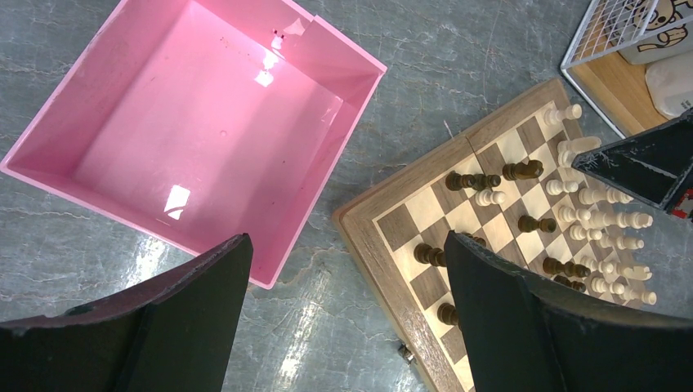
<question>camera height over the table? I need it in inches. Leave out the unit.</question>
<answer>11.5</answer>
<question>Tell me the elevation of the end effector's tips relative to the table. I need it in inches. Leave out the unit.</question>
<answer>6.0</answer>
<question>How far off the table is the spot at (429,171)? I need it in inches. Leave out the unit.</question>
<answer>1.0</answer>
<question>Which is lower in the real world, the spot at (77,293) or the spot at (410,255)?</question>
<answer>spot at (77,293)</answer>
